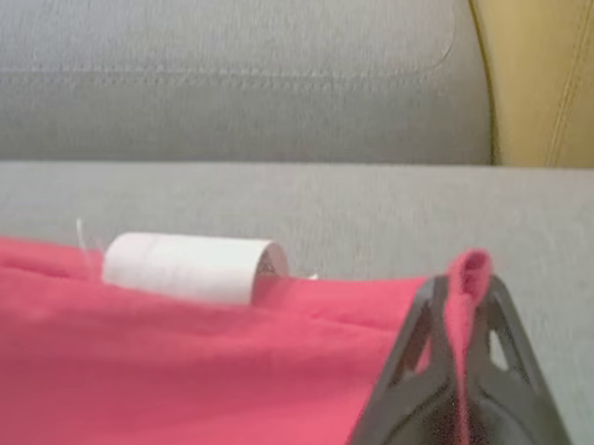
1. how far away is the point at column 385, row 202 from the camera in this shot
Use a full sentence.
In this image, the depth of the point at column 385, row 202 is roughly 27.5 cm.
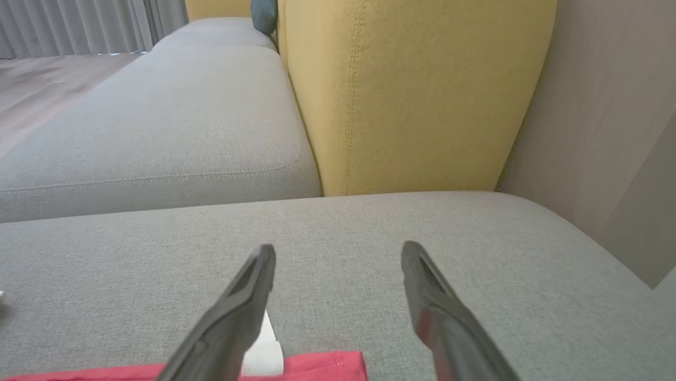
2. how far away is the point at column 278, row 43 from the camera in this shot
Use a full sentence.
In this image, the depth of the point at column 278, row 43 is roughly 156.8 cm.
